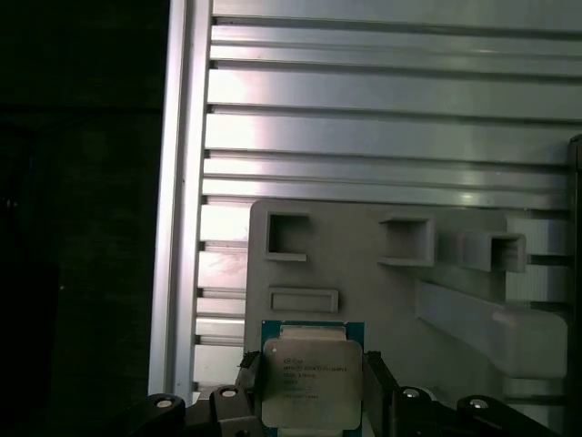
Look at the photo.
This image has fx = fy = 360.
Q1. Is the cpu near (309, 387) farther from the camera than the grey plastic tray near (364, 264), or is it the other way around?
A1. The grey plastic tray is farther.

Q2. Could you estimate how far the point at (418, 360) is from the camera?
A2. The point at (418, 360) sits about 29.8 cm away.

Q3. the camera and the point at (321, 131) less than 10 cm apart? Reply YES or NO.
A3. NO

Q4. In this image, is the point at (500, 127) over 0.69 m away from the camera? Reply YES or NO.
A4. NO

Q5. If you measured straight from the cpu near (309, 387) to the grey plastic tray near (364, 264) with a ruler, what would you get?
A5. approx 16.1 cm

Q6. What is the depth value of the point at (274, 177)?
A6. Close to 31.3 cm.

